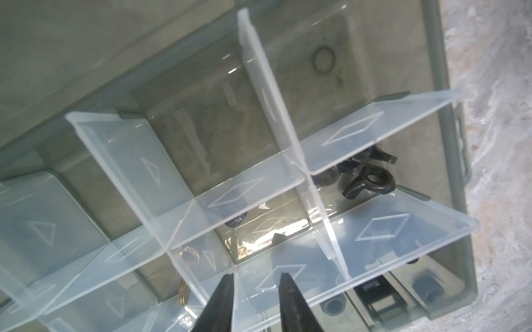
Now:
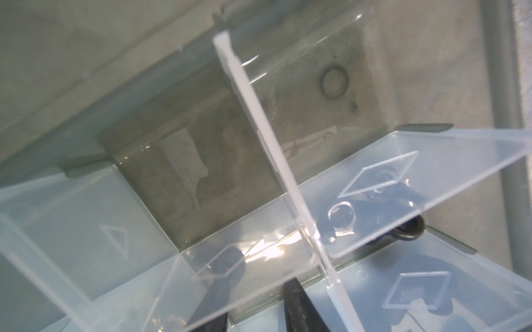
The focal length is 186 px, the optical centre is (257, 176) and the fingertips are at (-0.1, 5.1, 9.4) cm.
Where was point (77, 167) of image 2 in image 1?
[126, 113]
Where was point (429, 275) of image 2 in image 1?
[393, 217]
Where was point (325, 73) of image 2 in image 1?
[316, 52]
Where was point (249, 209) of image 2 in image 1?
[250, 164]
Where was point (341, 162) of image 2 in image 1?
[327, 127]
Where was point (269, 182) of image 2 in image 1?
[268, 142]
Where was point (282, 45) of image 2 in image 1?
[283, 26]
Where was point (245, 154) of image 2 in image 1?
[250, 117]
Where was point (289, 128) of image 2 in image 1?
[287, 97]
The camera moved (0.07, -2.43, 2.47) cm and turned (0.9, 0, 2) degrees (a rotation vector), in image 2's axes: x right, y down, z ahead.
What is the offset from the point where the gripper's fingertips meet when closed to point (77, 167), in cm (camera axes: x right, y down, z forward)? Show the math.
Same point in image 1: (126, 113)
Lens distortion: small, but non-square pixels can throw off triangulation
Estimated depth ≈ 9.8 cm
Right of the camera = (x − centre x) × depth / focal length = (77 − 257) × 9.8 / 186 = -9.5 cm
Down from the camera = (y − centre y) × depth / focal length = (167 − 176) × 9.8 / 186 = -0.5 cm
From the fingertips = (right, down, depth) − fingertips = (-9.5, -0.5, 9.8) − (-0.1, 5.1, 9.4) = (-9.4, -5.6, 0.4) cm
Would the fingertips close on that exact spot? no
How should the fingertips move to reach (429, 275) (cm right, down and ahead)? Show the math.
Same point in image 1: (393, 217)
Lens distortion: small
With the camera's turn undone = (393, 217) rotated by (-0.9, 0, -2) degrees = (395, 215)
Parallax in y = 215 − 275 = -60 px
Pixels from centre = 215 − 176 = 39 px
Depth = (focal length × move down − pixels from centre × move ahead) / parallax = (186 × (-2.43) − 39 × 2.47) / (-60) = (-451.98 − 96.33) / (-60) = -548.31 / (-60) = 9.1 cm
Right of the camera ≈ 8.5 cm
Down from the camera ≈ 4.6 cm
From the fingertips = (right, down, depth) − fingertips = (8.5, 4.6, 9.1) − (-0.1, 5.1, 9.4) = (8.6, -0.5, -0.3) cm
Would the fingertips close on that exact spot? no
